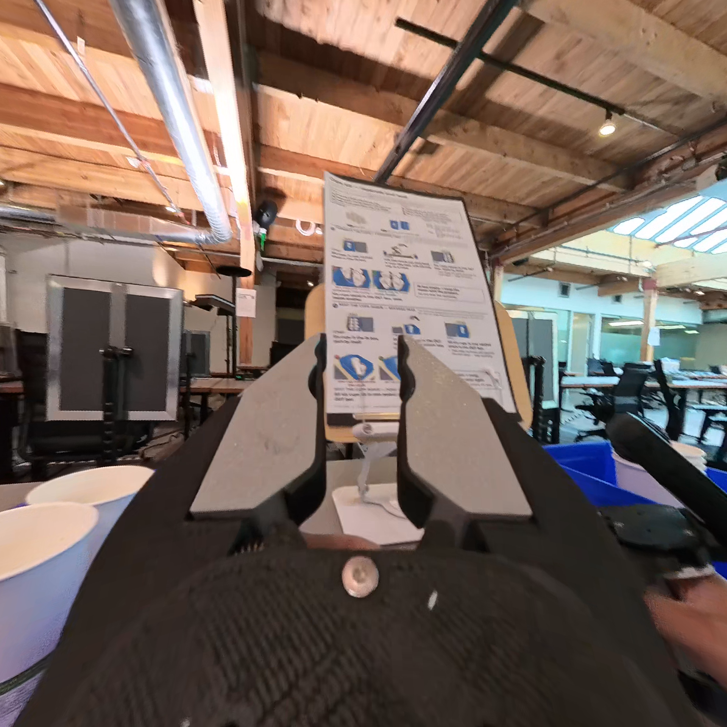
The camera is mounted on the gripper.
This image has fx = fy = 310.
Estimate how far the instruction sheet at pixel (405, 299) lies from point (354, 74) in the physical scene.
=> Approx. 3.33 metres.
Say the depth of the instruction sheet at pixel (405, 299).
=> Approx. 0.48 metres.
Please report the distance between the lens and point (354, 74).
=> Approx. 2.71 metres.
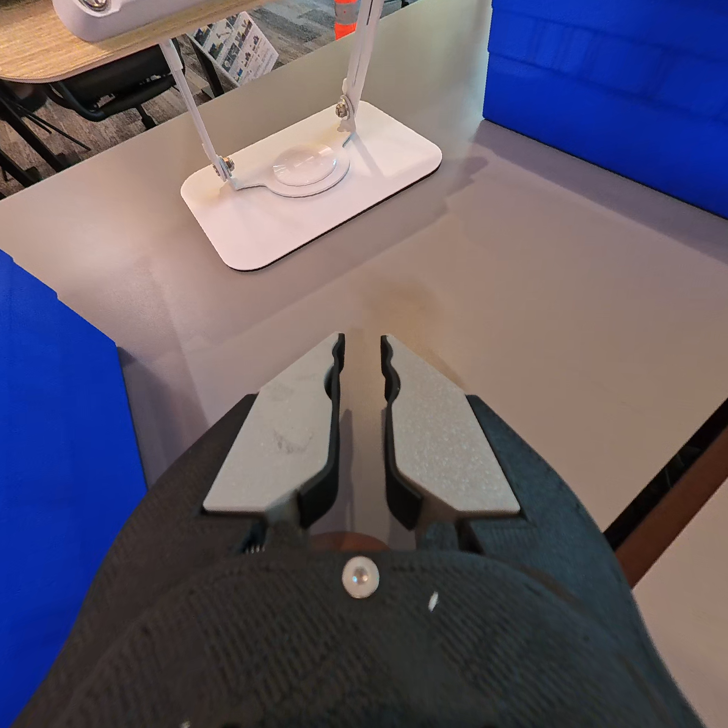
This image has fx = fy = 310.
Estimate how far point (478, 614) lies from the bare grey table at pixel (532, 315) in the physical scene.
=> Approx. 0.20 metres.
Say the depth of the bare grey table at pixel (532, 315).
=> Approx. 0.20 metres.
Please report the distance between the lens and point (352, 678).
=> Approx. 0.04 metres.
